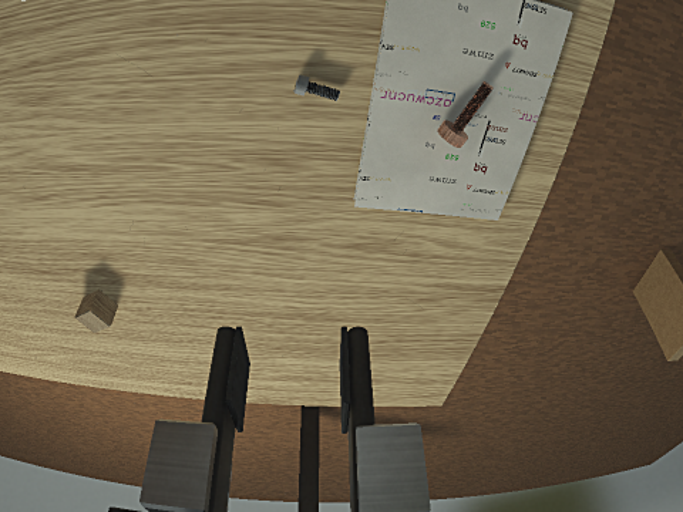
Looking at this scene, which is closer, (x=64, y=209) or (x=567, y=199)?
(x=64, y=209)

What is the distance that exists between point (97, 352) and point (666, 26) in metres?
1.692

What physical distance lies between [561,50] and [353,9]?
0.546 ft

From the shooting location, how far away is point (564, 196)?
148.7cm

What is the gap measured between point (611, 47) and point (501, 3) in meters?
1.168

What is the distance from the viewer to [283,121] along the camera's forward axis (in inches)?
13.97

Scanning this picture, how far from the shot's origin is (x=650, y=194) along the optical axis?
147.6 centimetres

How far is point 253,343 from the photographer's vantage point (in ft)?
1.868

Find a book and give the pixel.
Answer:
[440, 86]

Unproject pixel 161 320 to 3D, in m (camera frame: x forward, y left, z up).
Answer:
(0.534, 0.229, -0.083)

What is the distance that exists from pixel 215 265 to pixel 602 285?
6.336 feet

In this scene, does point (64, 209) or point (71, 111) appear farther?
point (64, 209)

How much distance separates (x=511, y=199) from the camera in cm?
41.7

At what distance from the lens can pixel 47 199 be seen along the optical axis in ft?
1.294

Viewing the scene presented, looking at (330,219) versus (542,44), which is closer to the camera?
(542,44)

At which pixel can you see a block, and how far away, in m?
(96, 312), 0.473 m

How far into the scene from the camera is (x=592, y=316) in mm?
2003

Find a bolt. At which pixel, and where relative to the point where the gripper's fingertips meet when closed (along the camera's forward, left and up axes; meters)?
[315,88], offset (0.182, 0.004, 0.157)

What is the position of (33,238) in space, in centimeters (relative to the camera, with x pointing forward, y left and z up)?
(43.0, 35.4, 2.1)

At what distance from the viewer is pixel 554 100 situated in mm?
342
